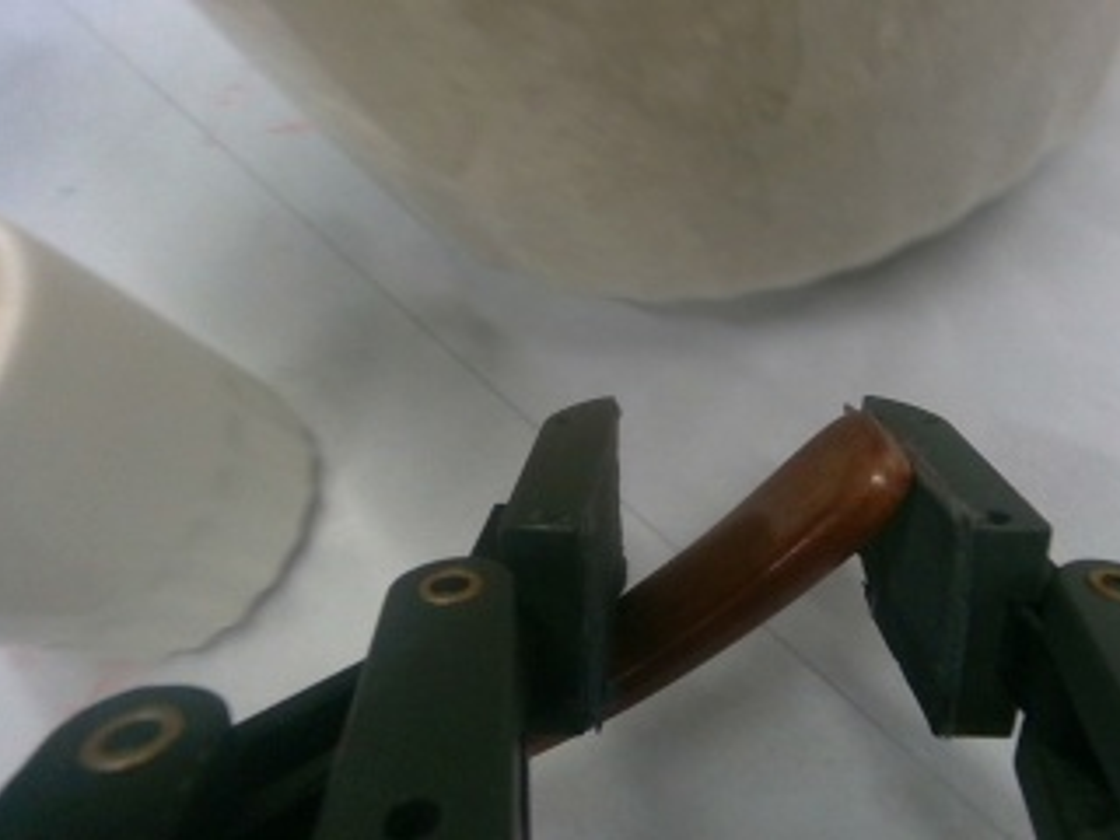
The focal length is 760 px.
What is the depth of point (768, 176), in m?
0.102
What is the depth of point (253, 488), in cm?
14.2
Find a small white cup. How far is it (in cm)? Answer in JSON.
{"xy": [124, 460], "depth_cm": 11.7}
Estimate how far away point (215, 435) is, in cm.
13.4
